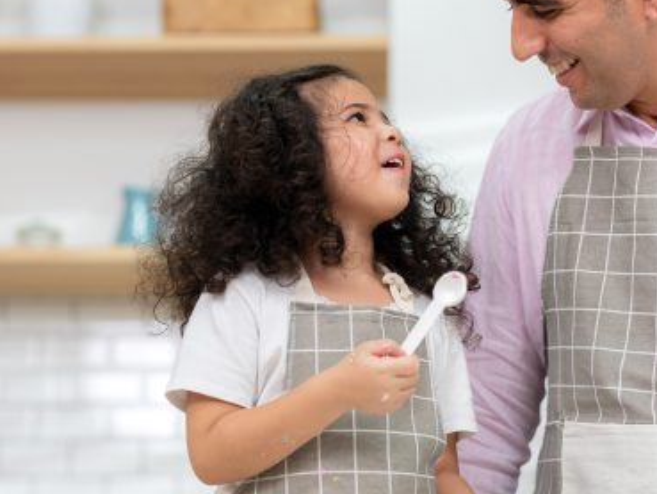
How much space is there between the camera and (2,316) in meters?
4.43

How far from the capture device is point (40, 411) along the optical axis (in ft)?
14.4

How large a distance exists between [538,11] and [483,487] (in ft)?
1.84

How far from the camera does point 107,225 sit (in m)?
4.45

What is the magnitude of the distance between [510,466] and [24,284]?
92.2 inches

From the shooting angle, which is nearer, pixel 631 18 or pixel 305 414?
pixel 305 414

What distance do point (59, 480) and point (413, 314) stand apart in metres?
2.43

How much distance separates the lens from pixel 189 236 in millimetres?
2076

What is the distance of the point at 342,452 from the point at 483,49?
7.31 ft

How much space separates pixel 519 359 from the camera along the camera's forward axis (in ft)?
7.18

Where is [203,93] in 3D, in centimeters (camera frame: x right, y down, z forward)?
(-30, -37, 442)

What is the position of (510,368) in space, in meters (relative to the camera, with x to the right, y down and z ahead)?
(0.22, 0.14, 2.19)

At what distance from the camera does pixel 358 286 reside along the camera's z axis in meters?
2.07

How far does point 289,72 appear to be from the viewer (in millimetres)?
2263

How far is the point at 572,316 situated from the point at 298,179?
1.14 feet

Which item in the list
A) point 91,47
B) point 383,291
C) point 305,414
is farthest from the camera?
point 91,47

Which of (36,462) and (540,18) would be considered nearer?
(540,18)

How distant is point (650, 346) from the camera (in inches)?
79.7

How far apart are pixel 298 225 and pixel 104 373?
2.42 meters

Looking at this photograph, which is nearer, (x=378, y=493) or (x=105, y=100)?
(x=378, y=493)

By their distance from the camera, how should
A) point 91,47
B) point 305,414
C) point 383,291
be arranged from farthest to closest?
point 91,47 → point 383,291 → point 305,414

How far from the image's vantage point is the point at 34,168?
14.7ft

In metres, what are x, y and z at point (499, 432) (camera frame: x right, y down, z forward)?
(0.20, 0.22, 2.16)
